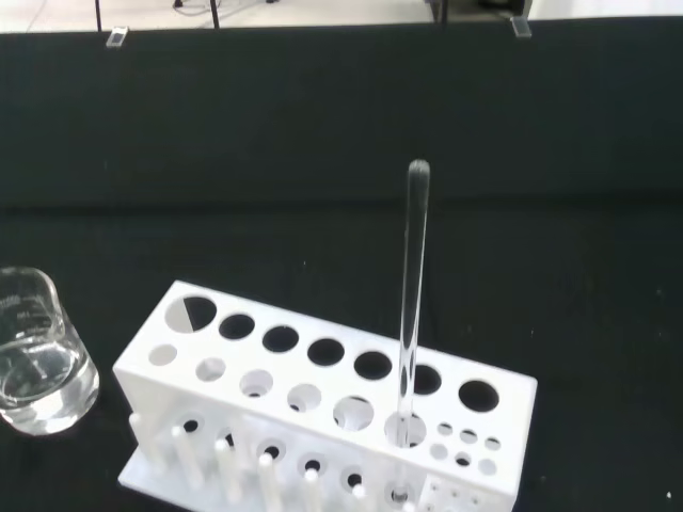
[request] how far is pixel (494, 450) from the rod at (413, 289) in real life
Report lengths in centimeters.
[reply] ~10.9 cm.
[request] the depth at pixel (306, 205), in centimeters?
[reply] ~58.9 cm.
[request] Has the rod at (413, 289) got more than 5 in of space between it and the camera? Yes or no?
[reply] Yes.
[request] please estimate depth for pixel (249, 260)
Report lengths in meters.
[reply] ~0.543 m.
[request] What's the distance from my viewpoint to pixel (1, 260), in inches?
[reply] ~21.6 in.
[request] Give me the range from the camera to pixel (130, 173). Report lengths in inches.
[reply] ~24.6 in.
